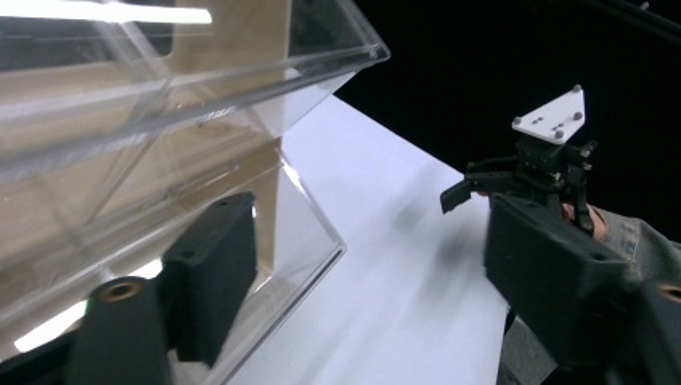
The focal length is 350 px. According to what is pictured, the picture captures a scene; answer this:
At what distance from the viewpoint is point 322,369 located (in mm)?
266

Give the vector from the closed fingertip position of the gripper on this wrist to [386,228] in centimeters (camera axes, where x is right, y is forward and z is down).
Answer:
(4.5, 30.8, 3.6)

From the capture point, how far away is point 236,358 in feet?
0.56

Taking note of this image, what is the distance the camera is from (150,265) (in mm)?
267

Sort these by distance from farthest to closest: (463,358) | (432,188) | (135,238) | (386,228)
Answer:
(432,188) → (386,228) → (463,358) → (135,238)

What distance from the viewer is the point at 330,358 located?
27.5 cm

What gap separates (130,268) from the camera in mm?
260

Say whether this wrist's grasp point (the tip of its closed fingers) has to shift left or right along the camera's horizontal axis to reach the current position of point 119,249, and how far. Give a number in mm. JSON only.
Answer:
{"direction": "left", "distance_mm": 178}

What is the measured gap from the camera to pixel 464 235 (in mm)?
470

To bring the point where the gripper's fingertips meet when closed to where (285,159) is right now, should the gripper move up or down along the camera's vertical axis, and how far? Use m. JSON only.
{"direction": "up", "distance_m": 0.031}

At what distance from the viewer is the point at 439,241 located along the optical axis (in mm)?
440

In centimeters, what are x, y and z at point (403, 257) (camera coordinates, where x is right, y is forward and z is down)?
(7.2, 39.6, 7.3)

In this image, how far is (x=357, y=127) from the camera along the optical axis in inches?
23.52

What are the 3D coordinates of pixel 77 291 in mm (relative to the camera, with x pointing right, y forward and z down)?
(-181, 238, 68)

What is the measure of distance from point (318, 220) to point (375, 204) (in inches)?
8.19

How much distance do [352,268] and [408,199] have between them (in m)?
0.17

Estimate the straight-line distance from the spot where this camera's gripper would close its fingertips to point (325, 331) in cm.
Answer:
21.0

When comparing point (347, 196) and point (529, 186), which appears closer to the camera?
point (529, 186)

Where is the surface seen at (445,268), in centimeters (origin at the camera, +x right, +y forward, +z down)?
(12.2, 40.5, 8.8)

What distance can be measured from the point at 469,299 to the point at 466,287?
0.59 inches

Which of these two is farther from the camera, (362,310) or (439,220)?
(439,220)

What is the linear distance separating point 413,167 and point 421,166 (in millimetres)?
21

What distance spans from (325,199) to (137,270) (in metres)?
0.22

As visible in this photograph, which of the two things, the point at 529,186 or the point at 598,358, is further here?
the point at 529,186

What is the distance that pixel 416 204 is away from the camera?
48.5cm

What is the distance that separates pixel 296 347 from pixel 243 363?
0.11 meters

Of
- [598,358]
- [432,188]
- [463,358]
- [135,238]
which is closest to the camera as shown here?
[598,358]
